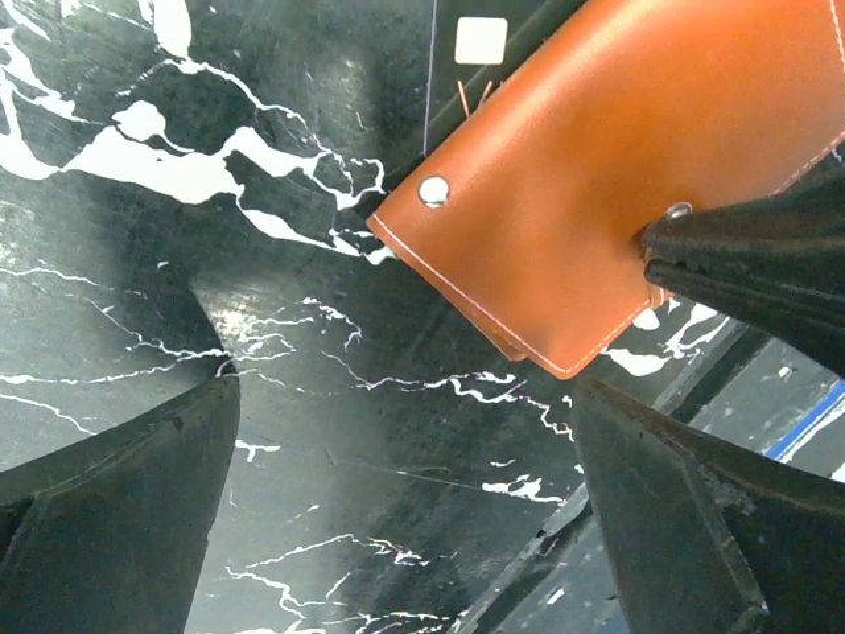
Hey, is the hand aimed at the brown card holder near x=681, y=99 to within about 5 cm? no
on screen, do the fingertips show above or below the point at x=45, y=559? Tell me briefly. The fingertips appear above the point at x=45, y=559 in the photo.
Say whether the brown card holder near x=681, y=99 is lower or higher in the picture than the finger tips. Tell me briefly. In the picture, the brown card holder near x=681, y=99 appears higher than the finger tips.
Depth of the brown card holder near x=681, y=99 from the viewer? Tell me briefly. Somewhere near 12.7 cm.
